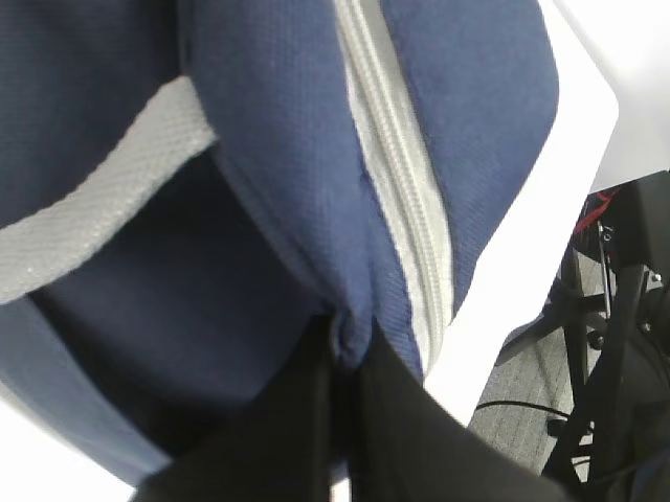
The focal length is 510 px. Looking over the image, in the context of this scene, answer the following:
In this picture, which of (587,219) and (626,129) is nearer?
(626,129)

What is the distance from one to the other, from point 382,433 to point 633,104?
0.761m

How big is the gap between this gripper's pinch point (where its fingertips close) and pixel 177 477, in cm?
6.7

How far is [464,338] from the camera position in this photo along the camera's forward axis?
0.411 meters

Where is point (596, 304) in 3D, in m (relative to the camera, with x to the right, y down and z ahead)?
(0.679, 0.186, 1.350)

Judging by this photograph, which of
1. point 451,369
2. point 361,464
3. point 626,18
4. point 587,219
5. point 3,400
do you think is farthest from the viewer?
point 587,219

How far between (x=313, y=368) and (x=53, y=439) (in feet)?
0.699

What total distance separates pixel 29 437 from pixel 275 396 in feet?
0.713

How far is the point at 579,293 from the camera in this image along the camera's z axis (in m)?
1.376

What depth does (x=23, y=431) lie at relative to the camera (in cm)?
23.9

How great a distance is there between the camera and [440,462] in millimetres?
63

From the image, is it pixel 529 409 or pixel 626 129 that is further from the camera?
pixel 529 409

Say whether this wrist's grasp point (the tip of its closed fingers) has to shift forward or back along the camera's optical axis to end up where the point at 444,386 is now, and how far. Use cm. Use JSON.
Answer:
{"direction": "forward", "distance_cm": 26.5}

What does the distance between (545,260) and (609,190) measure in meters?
0.795

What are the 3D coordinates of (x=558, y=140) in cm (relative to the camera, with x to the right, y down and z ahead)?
(24.5, -10.2, 57.0)

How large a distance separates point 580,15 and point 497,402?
100.4cm

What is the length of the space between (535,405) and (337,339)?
149.8 cm

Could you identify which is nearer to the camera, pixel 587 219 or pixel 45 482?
pixel 45 482

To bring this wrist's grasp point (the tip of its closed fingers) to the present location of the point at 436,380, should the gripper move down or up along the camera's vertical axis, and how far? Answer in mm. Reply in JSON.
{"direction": "down", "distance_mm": 78}

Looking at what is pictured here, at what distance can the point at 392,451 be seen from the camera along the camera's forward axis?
6.5 centimetres

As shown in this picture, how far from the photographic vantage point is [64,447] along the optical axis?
24.6 cm

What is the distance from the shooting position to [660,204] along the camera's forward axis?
1.211m

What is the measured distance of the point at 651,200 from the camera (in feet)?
3.913

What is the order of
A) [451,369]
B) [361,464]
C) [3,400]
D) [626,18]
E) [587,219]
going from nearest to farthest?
[361,464]
[3,400]
[451,369]
[626,18]
[587,219]

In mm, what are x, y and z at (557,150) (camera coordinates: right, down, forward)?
(241, -90, 563)

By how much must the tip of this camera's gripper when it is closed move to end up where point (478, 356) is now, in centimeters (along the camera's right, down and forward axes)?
(11.3, 6.7, 29.4)

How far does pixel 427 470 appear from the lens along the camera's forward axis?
0.061 metres
